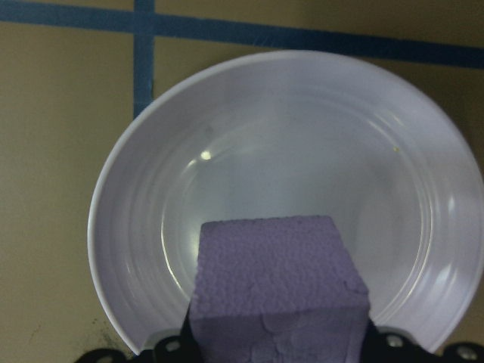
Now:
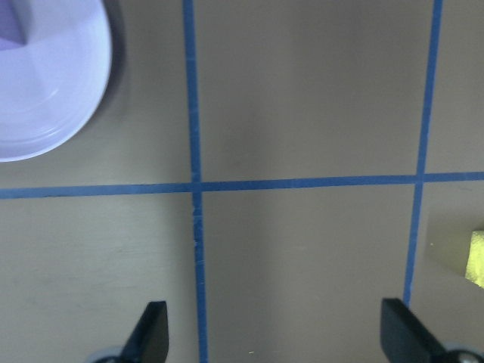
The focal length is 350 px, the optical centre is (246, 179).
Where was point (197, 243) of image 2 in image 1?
out of view
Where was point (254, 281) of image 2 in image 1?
out of view
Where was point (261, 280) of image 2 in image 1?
out of view
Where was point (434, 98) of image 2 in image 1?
out of view
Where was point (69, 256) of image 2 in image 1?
out of view
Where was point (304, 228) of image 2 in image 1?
out of view
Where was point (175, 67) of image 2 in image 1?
out of view
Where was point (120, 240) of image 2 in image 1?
out of view
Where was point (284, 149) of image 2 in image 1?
out of view
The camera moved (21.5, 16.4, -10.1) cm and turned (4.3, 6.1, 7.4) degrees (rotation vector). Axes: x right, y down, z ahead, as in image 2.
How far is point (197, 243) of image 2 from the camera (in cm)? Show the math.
Same point in image 1: out of view, so can't triangulate
Estimated depth ≈ 36.5 cm
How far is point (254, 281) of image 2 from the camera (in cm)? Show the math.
Same point in image 1: out of view, so can't triangulate
Estimated depth ≈ 38.3 cm
